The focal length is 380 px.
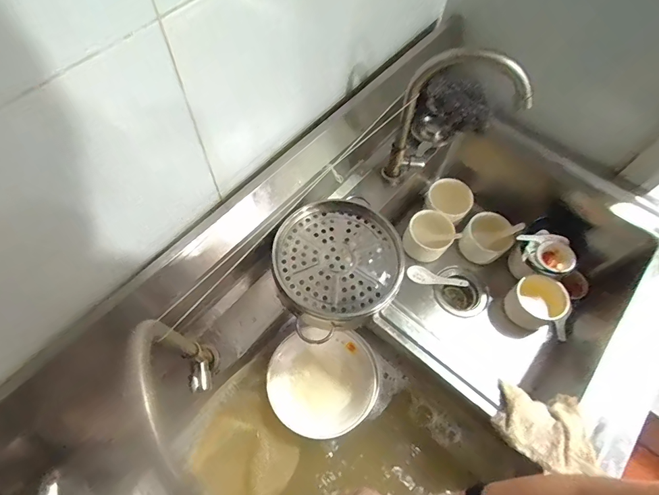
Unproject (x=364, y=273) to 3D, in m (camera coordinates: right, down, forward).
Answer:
(0.050, 0.038, 0.561)

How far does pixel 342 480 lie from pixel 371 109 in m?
0.557

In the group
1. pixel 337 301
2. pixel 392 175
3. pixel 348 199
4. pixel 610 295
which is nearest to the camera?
pixel 337 301

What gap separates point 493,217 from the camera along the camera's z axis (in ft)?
2.680

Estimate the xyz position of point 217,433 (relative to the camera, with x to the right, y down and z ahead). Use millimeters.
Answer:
(-167, 277, 562)

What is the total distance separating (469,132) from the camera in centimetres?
75.6

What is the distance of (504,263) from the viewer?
83.4cm

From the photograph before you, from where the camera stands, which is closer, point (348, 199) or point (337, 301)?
point (337, 301)

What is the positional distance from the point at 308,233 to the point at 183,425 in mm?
337

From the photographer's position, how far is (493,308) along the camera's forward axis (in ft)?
2.564

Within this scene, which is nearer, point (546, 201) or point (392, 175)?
point (392, 175)

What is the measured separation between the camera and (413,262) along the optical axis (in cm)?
83.8

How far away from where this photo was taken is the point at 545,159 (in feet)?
2.406

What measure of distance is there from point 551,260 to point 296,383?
0.559 meters

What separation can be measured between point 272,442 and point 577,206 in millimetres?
707

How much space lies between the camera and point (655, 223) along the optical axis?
0.698 meters

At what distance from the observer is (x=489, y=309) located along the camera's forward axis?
0.781m

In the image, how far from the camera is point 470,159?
2.736 feet

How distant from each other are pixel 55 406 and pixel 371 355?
0.438 meters

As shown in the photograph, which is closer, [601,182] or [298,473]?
[298,473]

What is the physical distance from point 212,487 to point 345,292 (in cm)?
33.1

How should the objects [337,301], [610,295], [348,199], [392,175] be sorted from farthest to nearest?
[610,295], [392,175], [348,199], [337,301]

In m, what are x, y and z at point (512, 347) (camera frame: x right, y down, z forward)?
(0.354, 0.194, 0.754)
